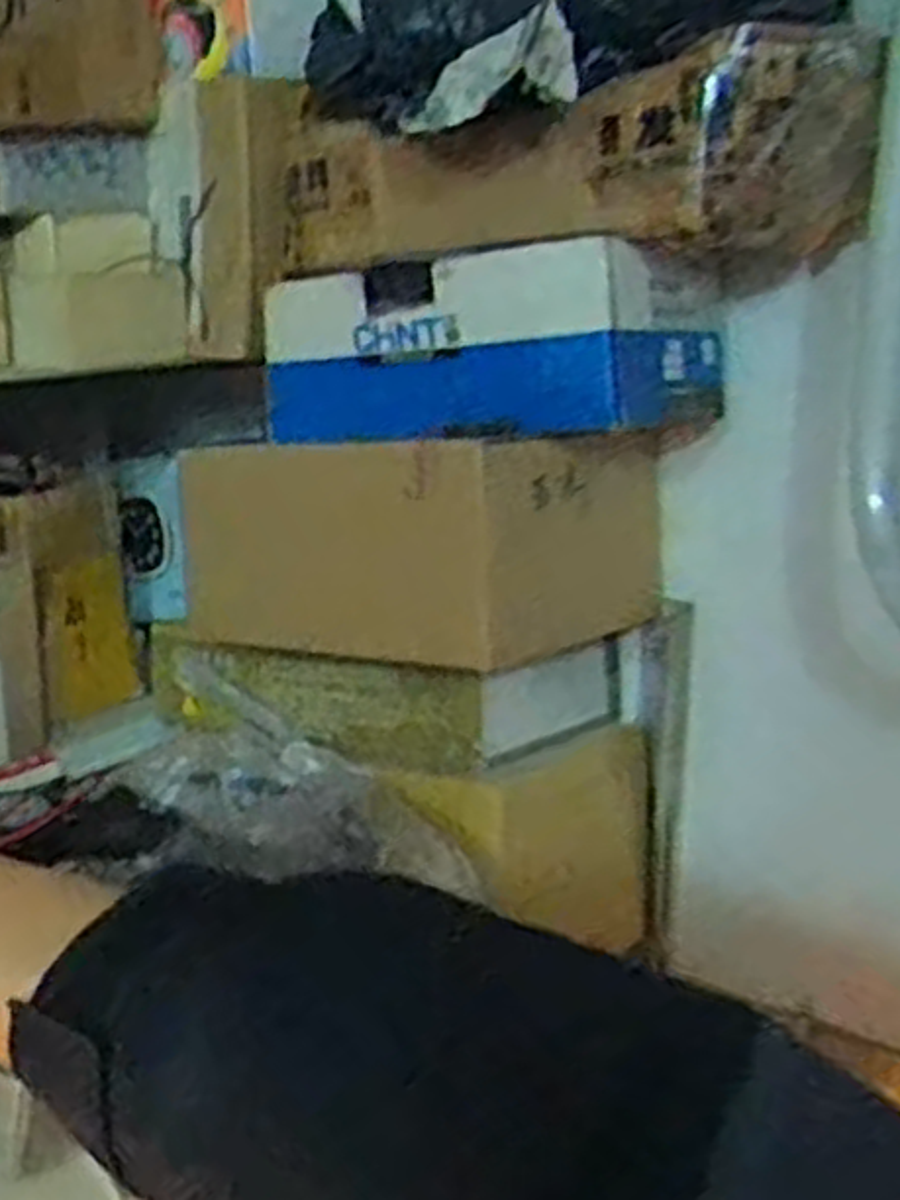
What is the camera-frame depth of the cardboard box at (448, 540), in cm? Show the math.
Opposite edges: (186, 565), (661, 553)
True size across the view ~ 22.5 cm
Size in the image = sqrt((661 - 186)**2 + (565 - 553)**2) = 475 px
Focal length ~ 1350 px
Distance from the camera = focal length * true size / size in the image = 1350 * 22.5 / 475 = 63.9 cm
